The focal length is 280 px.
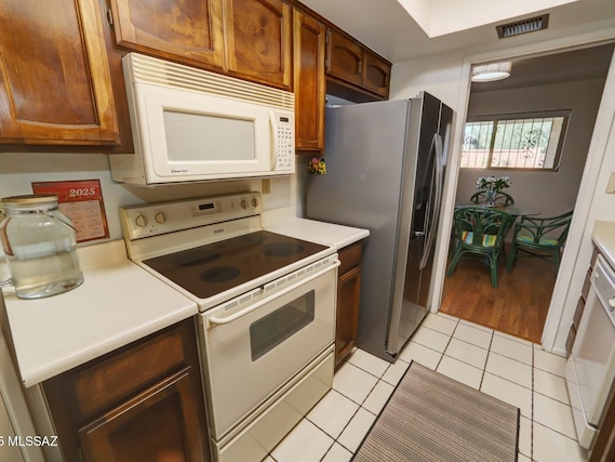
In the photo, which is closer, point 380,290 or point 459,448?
point 459,448

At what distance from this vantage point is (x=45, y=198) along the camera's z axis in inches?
34.3

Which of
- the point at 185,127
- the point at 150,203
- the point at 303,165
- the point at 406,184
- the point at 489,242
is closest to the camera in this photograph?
the point at 185,127

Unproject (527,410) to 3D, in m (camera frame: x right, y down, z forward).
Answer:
(1.20, 0.97, 1.53)

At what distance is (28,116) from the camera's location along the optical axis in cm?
76

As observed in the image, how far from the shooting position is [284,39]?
4.38ft

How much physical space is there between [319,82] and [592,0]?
133cm

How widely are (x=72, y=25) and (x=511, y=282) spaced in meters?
3.76

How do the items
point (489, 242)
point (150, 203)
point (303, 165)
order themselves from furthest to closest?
1. point (489, 242)
2. point (303, 165)
3. point (150, 203)

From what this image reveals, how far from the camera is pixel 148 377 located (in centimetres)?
83

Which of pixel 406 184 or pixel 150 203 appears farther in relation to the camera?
pixel 406 184

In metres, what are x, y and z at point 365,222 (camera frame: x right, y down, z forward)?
(0.36, -0.05, 1.76)

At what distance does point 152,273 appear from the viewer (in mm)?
1091

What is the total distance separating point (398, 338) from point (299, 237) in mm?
963

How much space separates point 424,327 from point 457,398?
692 mm

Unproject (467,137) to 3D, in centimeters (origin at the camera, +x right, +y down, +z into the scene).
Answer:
(260, -151, 458)

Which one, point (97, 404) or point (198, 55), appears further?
point (198, 55)

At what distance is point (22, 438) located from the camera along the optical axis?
0.90m

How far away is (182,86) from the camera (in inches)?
38.6

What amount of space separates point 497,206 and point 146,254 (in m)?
4.23

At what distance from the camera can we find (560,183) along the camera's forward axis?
389cm

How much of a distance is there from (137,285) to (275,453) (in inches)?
39.6

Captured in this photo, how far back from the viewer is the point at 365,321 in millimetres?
1935
